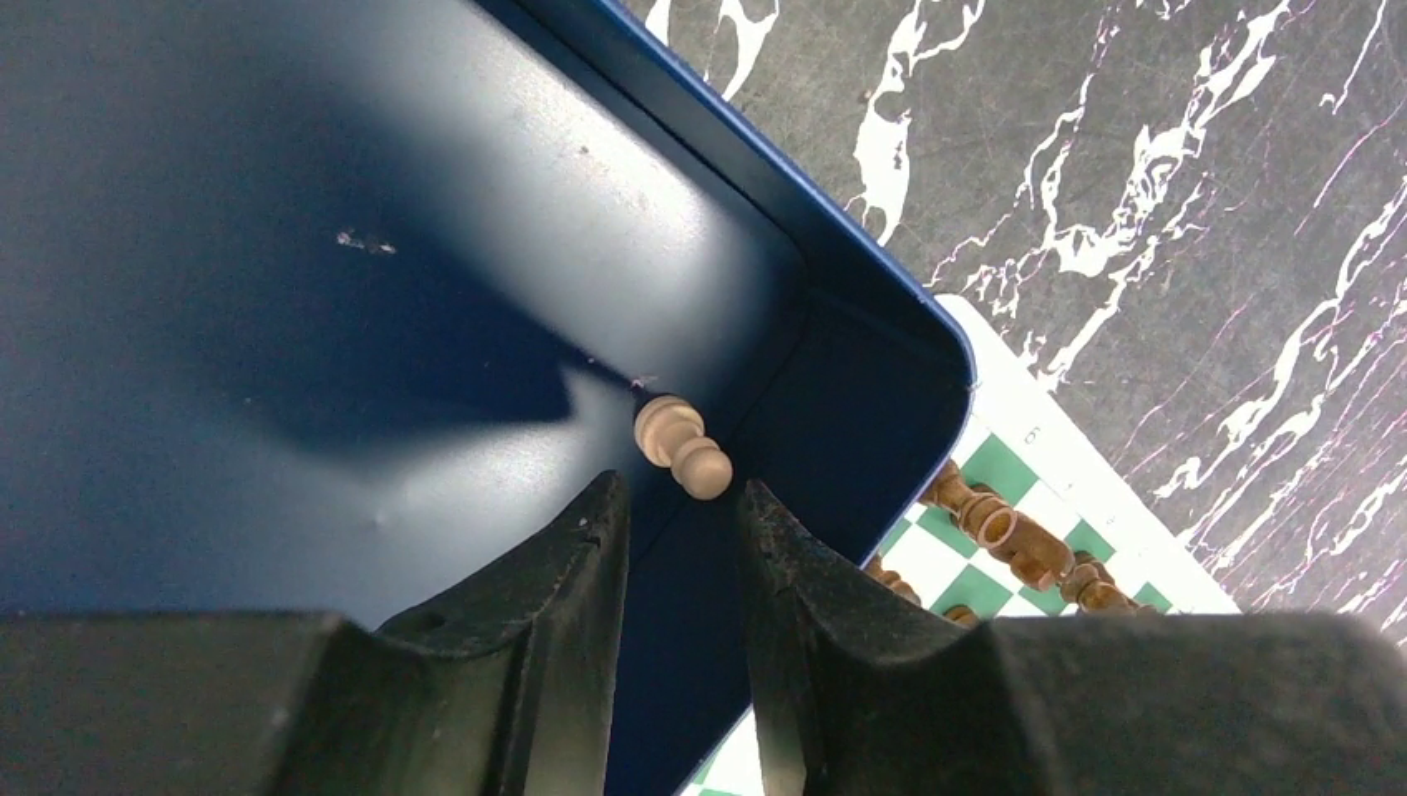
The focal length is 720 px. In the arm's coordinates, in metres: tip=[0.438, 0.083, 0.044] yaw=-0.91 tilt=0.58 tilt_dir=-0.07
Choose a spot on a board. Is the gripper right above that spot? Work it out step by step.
Board: at (1022, 451)
Spot straight below the gripper: (675, 485)
Gap right in the image ≈ 0.131 m
Gap up in the image ≈ -0.033 m (measured parallel to the ground, though from here the point appears above the landing spot)
Image right, in the arm's axes = (cos(yaw), sin(yaw)) = (cos(-0.91), sin(-0.91)) = (0.614, -0.790)
Image up, in the arm's axes = (-sin(yaw), cos(yaw)) = (0.790, 0.614)
Move = gap right * image right + gap up * image up = 0.131 * (0.614, -0.790) + (-0.033) * (0.790, 0.614) = (0.054, -0.124) m
Target = tip + move = (0.438, 0.083) + (0.054, -0.124) = (0.492, -0.041) m
Length of the move = sqrt(0.054^2 + (-0.124)^2) = 0.135 m
Lined up (within 0.02 m)? 0.135 >= 0.02, so no
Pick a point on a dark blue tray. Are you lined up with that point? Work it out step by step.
Dark blue tray: at (389, 219)
Spot straight below the gripper: (675, 485)
Gap right in the image ≈ -0.046 m
Gap up in the image ≈ 0.055 m
Image right, in the arm's axes = (cos(yaw), sin(yaw)) = (cos(-0.91), sin(-0.91)) = (0.614, -0.790)
Image up, in the arm's axes = (-sin(yaw), cos(yaw)) = (0.790, 0.614)
Move = gap right * image right + gap up * image up = -0.046 * (0.614, -0.790) + 0.055 * (0.790, 0.614) = (0.015, 0.070) m
Target = tip + move = (0.438, 0.083) + (0.015, 0.070) = (0.453, 0.153) m
Length of the move = sqrt(0.015^2 + 0.070^2) = 0.072 m
Lined up (within 0.02 m)? 0.072 >= 0.02, so no
